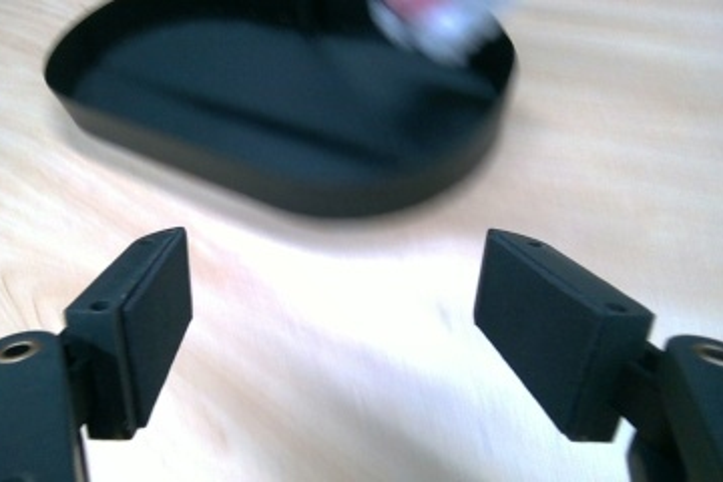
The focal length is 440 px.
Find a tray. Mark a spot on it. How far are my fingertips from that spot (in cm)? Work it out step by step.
Where the fingertips would meet: pixel (333, 266), depth ≈ 11.2 cm
Tray: pixel (326, 185), depth ≈ 17.7 cm
Forward = object depth − fingertip depth = 17.7 − 11.2 = 6.5 cm
Right of the fingertips ≈ 0.2 cm
Down from the fingertips ≈ -2.9 cm
Distance = √(forward² + right² + down²) = √(6.5² + 0.2² + (-2.9)²) = 7.1 cm
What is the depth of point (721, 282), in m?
0.154
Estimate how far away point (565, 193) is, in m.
0.188
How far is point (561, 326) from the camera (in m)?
0.076
